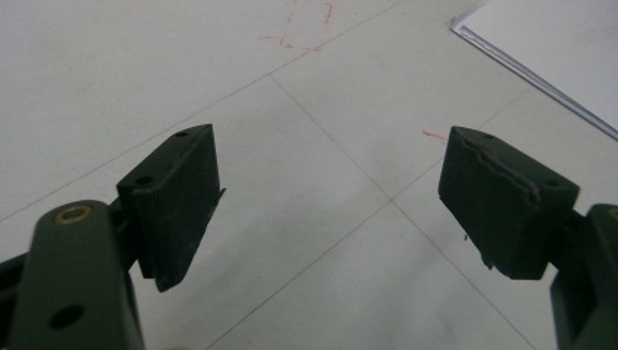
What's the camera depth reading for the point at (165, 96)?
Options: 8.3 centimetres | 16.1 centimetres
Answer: 16.1 centimetres
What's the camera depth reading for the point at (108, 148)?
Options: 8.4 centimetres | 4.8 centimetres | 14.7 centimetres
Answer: 14.7 centimetres
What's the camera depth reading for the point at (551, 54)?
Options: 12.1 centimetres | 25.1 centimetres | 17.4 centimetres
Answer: 17.4 centimetres
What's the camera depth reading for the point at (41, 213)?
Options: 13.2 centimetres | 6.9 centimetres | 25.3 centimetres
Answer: 13.2 centimetres
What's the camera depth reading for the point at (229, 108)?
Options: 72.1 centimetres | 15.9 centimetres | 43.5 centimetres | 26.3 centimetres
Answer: 15.9 centimetres
